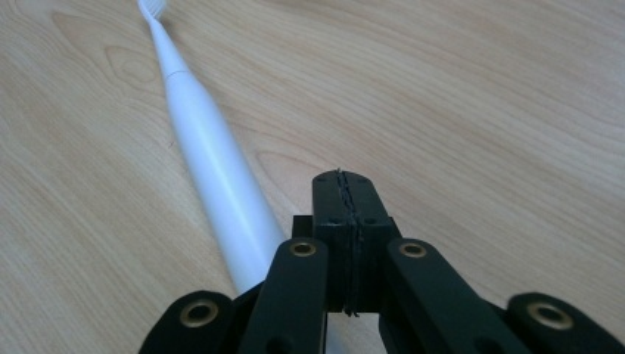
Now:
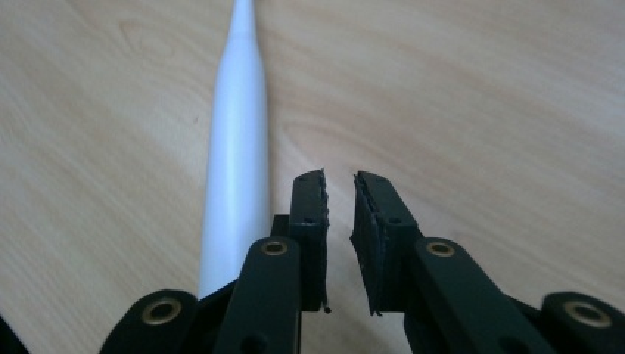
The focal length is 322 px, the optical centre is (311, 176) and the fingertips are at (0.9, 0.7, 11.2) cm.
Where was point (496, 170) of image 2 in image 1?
[457, 203]
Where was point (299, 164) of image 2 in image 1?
[269, 191]
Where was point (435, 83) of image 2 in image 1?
[403, 117]
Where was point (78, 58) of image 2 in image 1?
[61, 79]
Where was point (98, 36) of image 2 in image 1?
[82, 59]
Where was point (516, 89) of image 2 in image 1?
[479, 126]
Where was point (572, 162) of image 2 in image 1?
[528, 198]
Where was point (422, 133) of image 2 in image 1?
[388, 165]
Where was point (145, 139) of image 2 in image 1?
[119, 161]
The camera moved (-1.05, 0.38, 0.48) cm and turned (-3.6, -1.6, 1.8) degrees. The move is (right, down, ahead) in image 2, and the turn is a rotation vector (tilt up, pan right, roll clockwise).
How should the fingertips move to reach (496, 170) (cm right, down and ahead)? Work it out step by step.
In image 1: (457, 203)
Lens distortion: small
With the camera's turn undone = (457, 203) rotated by (3.6, 1.6, -1.8) degrees = (468, 178)
Parallax in x = 468 − 496 = -28 px
Pixels from centre = 468 − 311 = 157 px
Depth = (focal length × move right − pixels from centre × move ahead) ÷ parallax = (322 × (-1.05) − 157 × 0.48) ÷ (-28) = (-338.1 − 75.36) ÷ (-28) = -413.46 ÷ (-28) = 14.8 cm
Right of the camera = (x − centre x) × depth ÷ focal length = (496 − 311) × 14.8 ÷ 322 = 8.5 cm
Down from the camera = (y − centre y) × depth ÷ focal length = (170 − 176) × 14.8 ÷ 322 = -0.3 cm
From the fingertips = (right, down, depth) − fingertips = (8.5, -0.3, 14.8) − (0.9, 0.7, 11.2) = (7.6, -1.0, 3.6) cm
Between the fingers? no
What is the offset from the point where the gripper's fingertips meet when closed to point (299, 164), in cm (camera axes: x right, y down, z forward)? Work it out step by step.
In image 1: (269, 191)
Lens distortion: small
With the camera's turn undone = (269, 191) rotated by (3.6, 1.6, -1.8) degrees = (278, 172)
Parallax in x = 278 − 299 = -21 px
Pixels from centre = 278 − 311 = -33 px
Depth = (focal length × move right − pixels from centre × move ahead) ÷ parallax = (322 × (-1.05) − (-33) × 0.48) ÷ (-21) = (-338.1 − (-15.84)) ÷ (-21) = -322.26 ÷ (-21) = 15.3 cm
Right of the camera = (x − centre x) × depth ÷ focal length = (299 − 311) × 15.3 ÷ 322 = -0.6 cm
Down from the camera = (y − centre y) × depth ÷ focal length = (164 − 176) × 15.3 ÷ 322 = -0.6 cm
From the fingertips = (right, down, depth) − fingertips = (-0.6, -0.6, 15.3) − (0.9, 0.7, 11.2) = (-1.5, -1.3, 4.1) cm
Between the fingers? no
